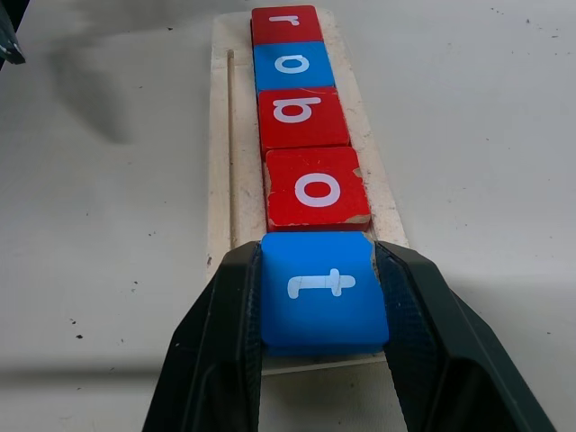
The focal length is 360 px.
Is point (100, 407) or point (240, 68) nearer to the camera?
point (100, 407)

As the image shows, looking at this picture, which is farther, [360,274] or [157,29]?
[157,29]

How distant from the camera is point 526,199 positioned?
0.12 m

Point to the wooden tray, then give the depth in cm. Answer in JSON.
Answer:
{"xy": [218, 172], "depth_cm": 12.4}

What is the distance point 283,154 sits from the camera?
0.388 ft

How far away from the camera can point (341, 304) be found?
0.274 feet

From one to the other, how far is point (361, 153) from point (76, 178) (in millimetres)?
104

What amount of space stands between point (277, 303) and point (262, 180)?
0.05 m

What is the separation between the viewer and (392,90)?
152mm

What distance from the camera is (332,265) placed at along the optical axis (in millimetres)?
90

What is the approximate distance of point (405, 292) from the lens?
7.4 centimetres

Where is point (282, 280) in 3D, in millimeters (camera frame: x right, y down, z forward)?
(0, 16, 88)

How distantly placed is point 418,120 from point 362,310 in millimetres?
92

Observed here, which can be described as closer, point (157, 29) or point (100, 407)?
point (100, 407)

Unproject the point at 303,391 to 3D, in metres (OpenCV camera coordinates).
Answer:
(0.005, 0.045, 0.090)

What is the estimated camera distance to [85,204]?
0.12m

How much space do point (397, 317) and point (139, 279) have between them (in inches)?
2.93

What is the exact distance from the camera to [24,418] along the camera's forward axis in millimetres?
86
